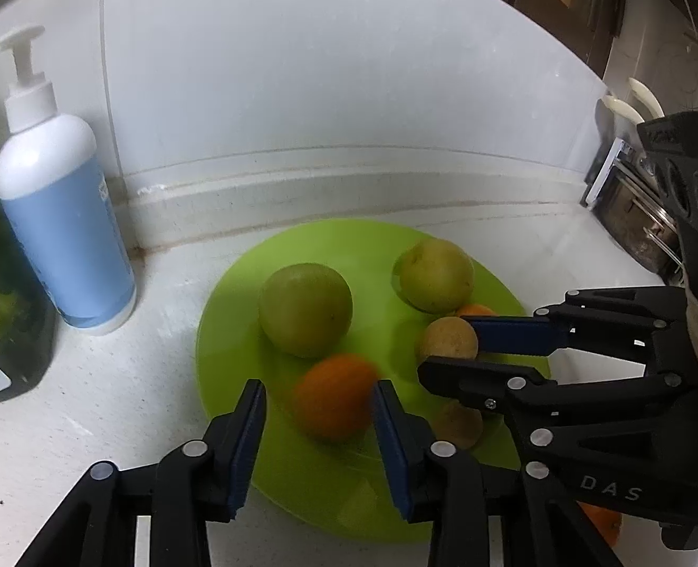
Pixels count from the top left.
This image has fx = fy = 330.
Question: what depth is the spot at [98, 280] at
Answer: From the look of it, the spot at [98, 280] is 14.1 cm from the camera.

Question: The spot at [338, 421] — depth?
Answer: From the lens, the spot at [338, 421] is about 11.0 cm away.

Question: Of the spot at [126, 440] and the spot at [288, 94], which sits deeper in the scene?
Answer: Between the spot at [126, 440] and the spot at [288, 94], the greater distance from the camera belongs to the spot at [288, 94].

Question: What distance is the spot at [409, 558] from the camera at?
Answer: In camera coordinates, the spot at [409, 558] has a depth of 11.2 cm.

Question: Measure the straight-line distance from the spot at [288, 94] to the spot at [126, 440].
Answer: The vector from the spot at [288, 94] to the spot at [126, 440] has a length of 24.9 cm.

